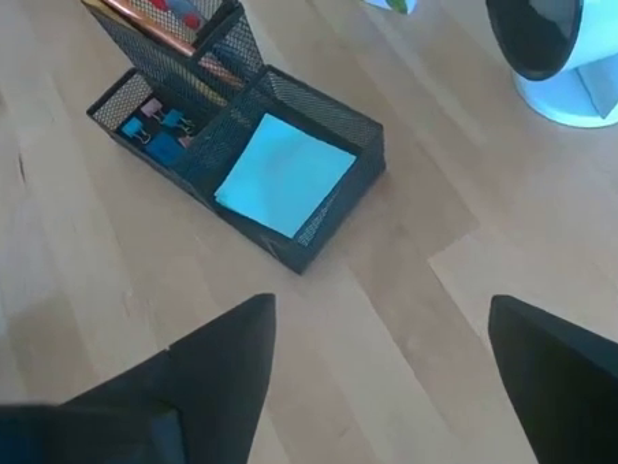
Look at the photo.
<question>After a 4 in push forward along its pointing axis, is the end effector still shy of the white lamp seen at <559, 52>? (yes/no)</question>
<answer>yes</answer>
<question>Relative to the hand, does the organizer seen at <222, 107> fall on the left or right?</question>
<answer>left</answer>
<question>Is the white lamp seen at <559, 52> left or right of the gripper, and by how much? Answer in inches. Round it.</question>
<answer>right: 4</answer>
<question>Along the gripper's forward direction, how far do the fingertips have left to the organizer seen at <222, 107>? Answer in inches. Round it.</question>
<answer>9</answer>
